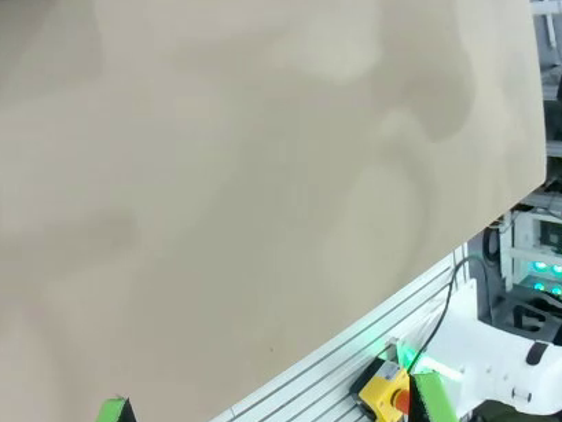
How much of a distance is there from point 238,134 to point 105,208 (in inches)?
4.67

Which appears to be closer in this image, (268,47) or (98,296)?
(98,296)

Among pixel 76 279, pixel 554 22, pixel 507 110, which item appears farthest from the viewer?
pixel 554 22

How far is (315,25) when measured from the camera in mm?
416

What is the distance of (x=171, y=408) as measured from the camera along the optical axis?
0.37 m

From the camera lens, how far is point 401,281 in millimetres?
540

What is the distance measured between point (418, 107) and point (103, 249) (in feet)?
1.18

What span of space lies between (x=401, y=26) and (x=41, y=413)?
18.95 inches

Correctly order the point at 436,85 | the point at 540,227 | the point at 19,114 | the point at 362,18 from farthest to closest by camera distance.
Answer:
the point at 540,227, the point at 436,85, the point at 362,18, the point at 19,114

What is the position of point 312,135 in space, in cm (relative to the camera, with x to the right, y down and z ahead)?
(2.7, -6.5, 42.9)

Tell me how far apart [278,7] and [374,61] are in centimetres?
12.3

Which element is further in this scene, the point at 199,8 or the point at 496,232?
the point at 496,232

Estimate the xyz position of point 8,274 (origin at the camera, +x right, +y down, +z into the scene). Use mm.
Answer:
(-173, 37, 284)

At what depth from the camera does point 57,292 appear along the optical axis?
30.6 centimetres

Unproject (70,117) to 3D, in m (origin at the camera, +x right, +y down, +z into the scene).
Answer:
(-0.134, -0.062, 0.299)

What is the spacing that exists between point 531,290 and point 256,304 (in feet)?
9.12

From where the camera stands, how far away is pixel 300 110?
41.8cm

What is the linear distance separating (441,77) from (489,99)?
4.71 inches

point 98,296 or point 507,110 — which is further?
point 507,110

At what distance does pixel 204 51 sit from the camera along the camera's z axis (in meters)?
0.35

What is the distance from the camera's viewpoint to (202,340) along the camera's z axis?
384mm

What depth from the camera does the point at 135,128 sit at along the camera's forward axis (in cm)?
32.9

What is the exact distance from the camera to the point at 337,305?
47.8 centimetres
